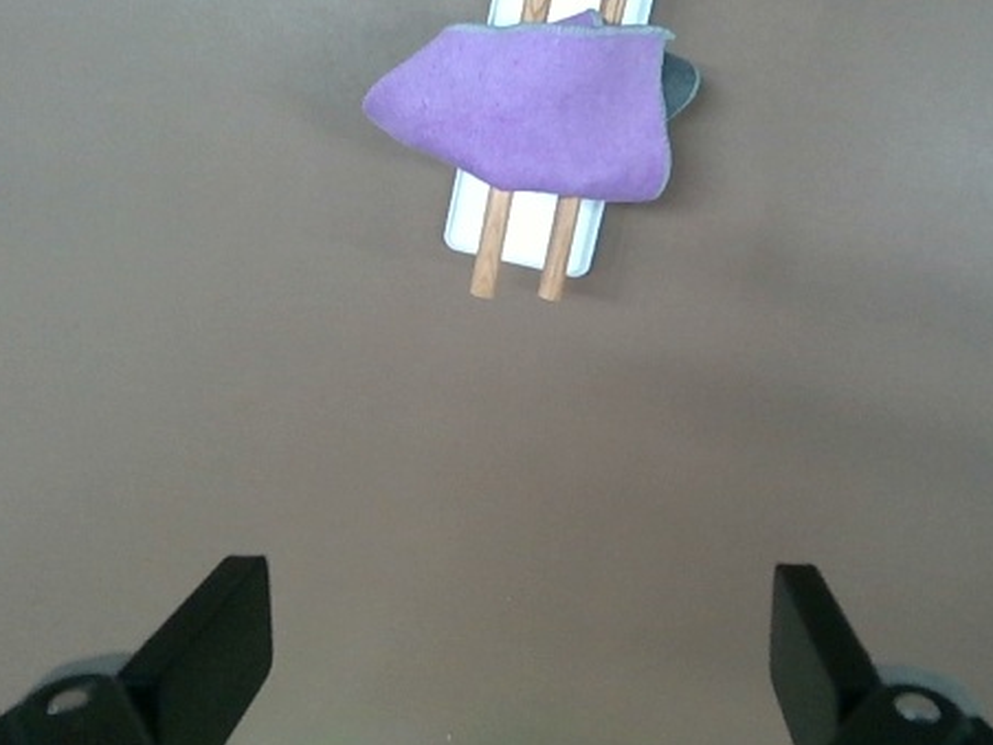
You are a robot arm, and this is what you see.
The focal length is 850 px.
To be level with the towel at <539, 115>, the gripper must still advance 315mm.
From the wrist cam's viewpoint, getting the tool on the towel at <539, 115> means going up.
